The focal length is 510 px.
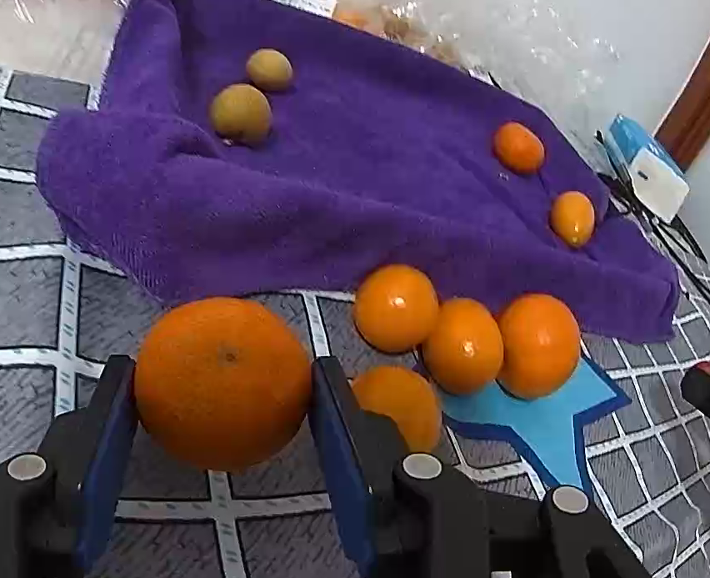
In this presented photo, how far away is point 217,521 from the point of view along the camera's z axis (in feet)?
0.394

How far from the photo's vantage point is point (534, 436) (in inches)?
7.96

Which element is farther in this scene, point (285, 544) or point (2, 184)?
point (2, 184)

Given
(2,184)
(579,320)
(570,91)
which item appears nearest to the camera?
(2,184)

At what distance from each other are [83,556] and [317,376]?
0.205ft

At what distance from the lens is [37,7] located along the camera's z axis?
20.5 centimetres

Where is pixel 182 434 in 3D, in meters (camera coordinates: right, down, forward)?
(-0.035, 0.031, 0.100)

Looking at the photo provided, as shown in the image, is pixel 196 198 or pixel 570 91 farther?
pixel 570 91

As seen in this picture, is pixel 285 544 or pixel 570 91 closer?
pixel 285 544

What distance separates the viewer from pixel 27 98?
0.171 m

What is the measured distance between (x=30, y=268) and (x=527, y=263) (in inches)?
7.65

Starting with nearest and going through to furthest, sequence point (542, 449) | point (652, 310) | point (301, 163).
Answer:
point (542, 449), point (301, 163), point (652, 310)

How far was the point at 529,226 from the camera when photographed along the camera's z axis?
1.024 ft

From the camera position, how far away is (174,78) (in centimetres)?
18.2

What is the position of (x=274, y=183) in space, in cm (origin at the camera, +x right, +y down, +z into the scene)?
(-2.4, -3.2, 15.2)

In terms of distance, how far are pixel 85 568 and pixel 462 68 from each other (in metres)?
0.425

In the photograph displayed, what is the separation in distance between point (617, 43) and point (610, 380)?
513mm

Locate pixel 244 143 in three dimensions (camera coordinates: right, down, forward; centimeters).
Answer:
(-4.8, -6.5, 21.7)

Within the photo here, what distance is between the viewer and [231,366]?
103mm

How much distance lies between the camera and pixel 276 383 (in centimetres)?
10.7

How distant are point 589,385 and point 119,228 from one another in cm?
23.3

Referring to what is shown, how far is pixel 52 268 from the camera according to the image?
136mm

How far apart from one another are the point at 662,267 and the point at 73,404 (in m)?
0.345
